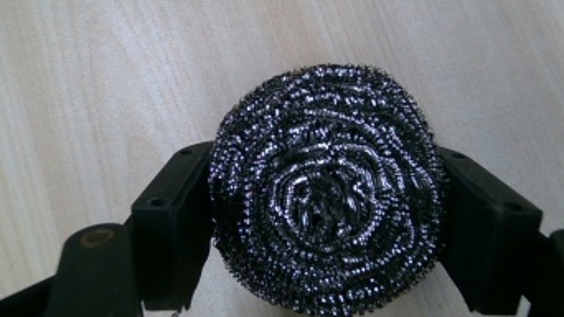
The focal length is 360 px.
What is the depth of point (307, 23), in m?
0.116
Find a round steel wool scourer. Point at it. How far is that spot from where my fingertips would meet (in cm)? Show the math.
Where the fingertips would meet: at (309, 161), depth ~ 11.2 cm
Round steel wool scourer: at (327, 174), depth ~ 6.4 cm
Ahead = object depth - fingertip depth = 6.4 - 11.2 = -4.8 cm
Right of the fingertips ~ -0.1 cm
Down from the fingertips ~ 0.0 cm
Distance = sqrt(ahead**2 + right**2 + down**2) = sqrt((-4.8)**2 + (-0.1)**2 + 0.0**2) = 4.8 cm
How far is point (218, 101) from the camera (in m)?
0.118
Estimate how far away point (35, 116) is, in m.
0.124
